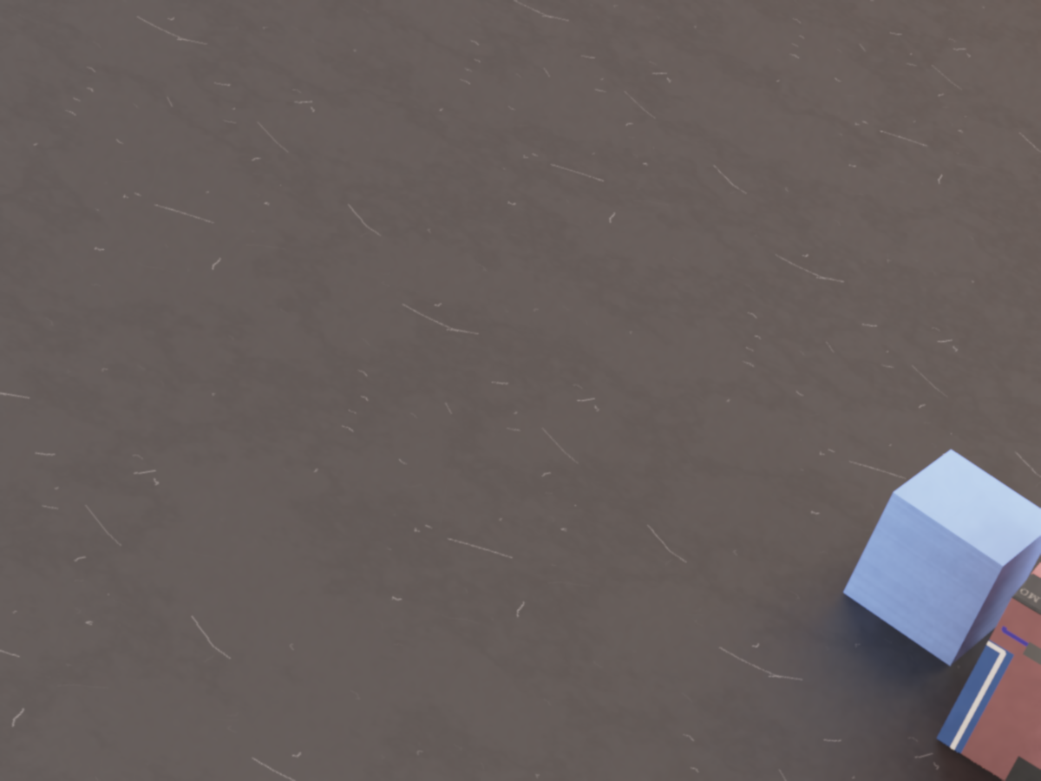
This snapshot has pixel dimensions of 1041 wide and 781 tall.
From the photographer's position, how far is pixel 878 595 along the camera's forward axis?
4.275 feet

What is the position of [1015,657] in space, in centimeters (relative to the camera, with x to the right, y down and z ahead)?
(18.2, 9.8, 122.3)

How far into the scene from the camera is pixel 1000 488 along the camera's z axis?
1.313 meters

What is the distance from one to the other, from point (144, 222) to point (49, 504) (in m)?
0.204

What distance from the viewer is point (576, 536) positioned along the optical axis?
1281 mm

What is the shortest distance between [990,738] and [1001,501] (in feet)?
0.358

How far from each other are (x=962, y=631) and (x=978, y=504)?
0.166 ft

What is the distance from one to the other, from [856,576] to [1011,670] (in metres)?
0.099

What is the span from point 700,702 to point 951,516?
135 millimetres

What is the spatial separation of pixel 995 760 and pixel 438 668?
218 mm

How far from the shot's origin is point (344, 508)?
1.245 metres

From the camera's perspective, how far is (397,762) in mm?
1137

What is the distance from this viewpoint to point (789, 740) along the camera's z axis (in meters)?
1.221

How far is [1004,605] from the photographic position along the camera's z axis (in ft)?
4.318

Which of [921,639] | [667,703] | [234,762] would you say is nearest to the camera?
[234,762]

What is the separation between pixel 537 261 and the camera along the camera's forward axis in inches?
56.65

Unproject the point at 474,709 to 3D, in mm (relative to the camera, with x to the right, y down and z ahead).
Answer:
(-16, 113, 1174)

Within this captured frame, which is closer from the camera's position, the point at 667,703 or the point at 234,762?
the point at 234,762

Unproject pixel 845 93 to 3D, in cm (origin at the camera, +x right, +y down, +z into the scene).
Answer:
(16.4, -15.0, 167.4)

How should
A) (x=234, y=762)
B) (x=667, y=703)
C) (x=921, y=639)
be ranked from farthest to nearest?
(x=921, y=639), (x=667, y=703), (x=234, y=762)

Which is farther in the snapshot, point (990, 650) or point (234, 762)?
point (990, 650)

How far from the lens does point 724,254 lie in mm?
1499

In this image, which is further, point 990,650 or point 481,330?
point 481,330
